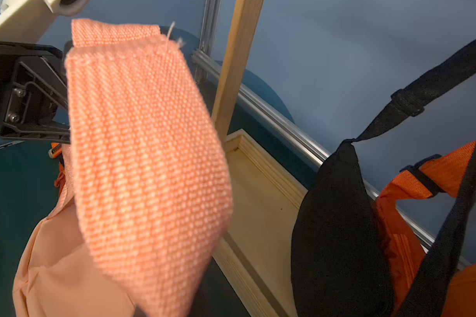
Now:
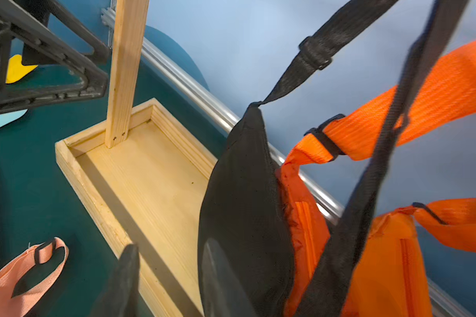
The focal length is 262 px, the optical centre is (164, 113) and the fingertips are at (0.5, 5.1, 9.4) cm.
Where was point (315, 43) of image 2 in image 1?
[407, 95]
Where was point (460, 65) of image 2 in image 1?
out of view
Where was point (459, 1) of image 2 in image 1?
out of view
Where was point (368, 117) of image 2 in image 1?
[462, 159]
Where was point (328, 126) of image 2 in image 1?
[424, 164]
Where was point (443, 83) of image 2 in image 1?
out of view
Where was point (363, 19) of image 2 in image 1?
[451, 79]
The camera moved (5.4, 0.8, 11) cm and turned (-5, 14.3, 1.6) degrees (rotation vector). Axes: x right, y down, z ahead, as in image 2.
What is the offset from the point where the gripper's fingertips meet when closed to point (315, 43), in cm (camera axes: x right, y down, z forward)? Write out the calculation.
Match in image 1: (407, 95)
Lens distortion: small, but non-square pixels can throw off triangulation
Depth by eye: about 24.6 cm
Right of the camera: about 14.3 cm
Down from the camera: about -6.1 cm
Offset = (right, down, depth) - fingertips = (14.3, -6.1, 24.6) - (0.5, 5.1, 9.4) = (13.8, -11.2, 15.2) cm
Would the fingertips close on that exact spot? no
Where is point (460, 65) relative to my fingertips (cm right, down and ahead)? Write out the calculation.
Match in image 1: out of view, so can't triangulate
Depth by eye: about 16.8 cm
Right of the camera: about 19.1 cm
Down from the camera: about -2.8 cm
Offset = (right, down, depth) - fingertips = (19.1, -2.8, 16.8) - (0.5, 5.1, 9.4) = (18.6, -7.9, 7.4) cm
Would the fingertips close on that exact spot? no
